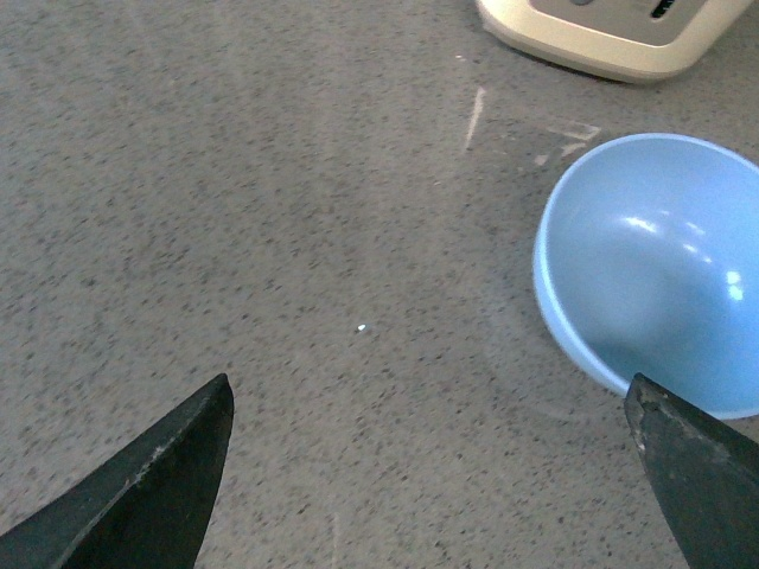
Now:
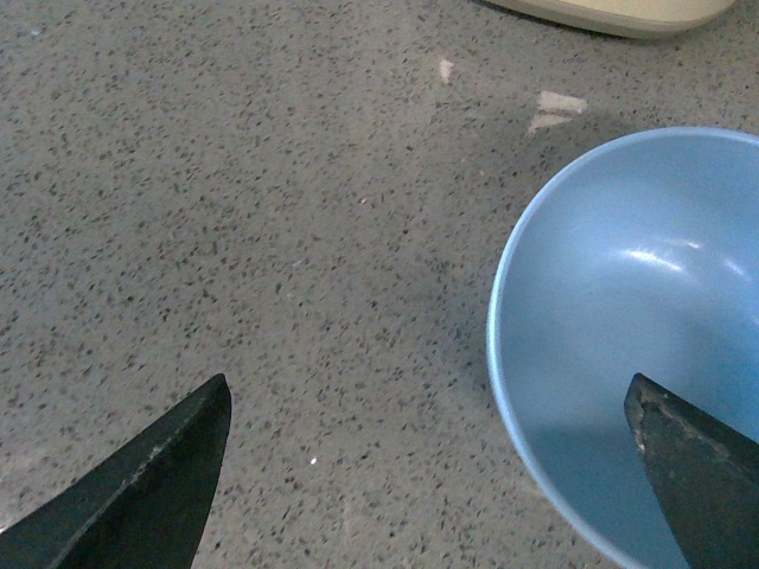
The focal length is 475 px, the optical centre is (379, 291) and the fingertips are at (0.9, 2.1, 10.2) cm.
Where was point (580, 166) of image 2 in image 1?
[592, 156]
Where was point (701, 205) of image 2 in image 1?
[673, 187]
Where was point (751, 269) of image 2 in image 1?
[706, 230]
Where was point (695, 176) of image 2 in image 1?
[670, 167]
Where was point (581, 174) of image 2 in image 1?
[593, 162]
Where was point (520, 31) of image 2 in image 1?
[547, 74]
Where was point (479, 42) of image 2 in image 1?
[518, 80]
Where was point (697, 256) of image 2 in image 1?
[669, 220]
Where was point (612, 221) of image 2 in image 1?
[613, 197]
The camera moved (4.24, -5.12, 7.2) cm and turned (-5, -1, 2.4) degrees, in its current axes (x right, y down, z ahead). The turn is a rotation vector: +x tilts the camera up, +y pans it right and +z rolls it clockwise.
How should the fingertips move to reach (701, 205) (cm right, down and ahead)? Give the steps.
Same point in image 1: (673, 187)
Lens distortion: small
Corrected for the turn = (673, 187) rotated by (5, 1, -2.4) degrees = (686, 128)
Shift in y = 128 - 205 = -77 px
Pixels from centre = 128 - 291 = -163 px
Depth = (focal length · move down - pixels from centre · move ahead) / shift = (475 · (-5.12) - (-163) · 7.2) / (-77) = (-2432 - (-1173.6)) / (-77) = -1258.4 / (-77) = 16.3 cm
Right of the camera ≈ 11.2 cm
Down from the camera ≈ -3.0 cm
Offset = (right, down, depth) - fingertips = (11.2, -3.0, 16.3) - (0.9, 2.1, 10.2) = (10.3, -5.1, 6.1) cm
Between the fingers? no
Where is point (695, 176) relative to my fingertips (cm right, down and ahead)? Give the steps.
Same point in image 1: (670, 167)
Lens distortion: small
Corrected for the turn = (670, 167) rotated by (5, 1, -2.4) degrees = (684, 107)
Shift in y = 107 - 176 = -69 px
Pixels from centre = 107 - 291 = -184 px
Depth = (focal length · move down - pixels from centre · move ahead) / shift = (475 · (-5.12) - (-184) · 7.2) / (-69) = (-2432 - (-1324.8)) / (-69) = -1107.2 / (-69) = 16.0 cm
Right of the camera ≈ 10.8 cm
Down from the camera ≈ -4.0 cm
Offset = (right, down, depth) - fingertips = (10.8, -4.0, 16.0) - (0.9, 2.1, 10.2) = (9.9, -6.1, 5.8) cm
Between the fingers? no
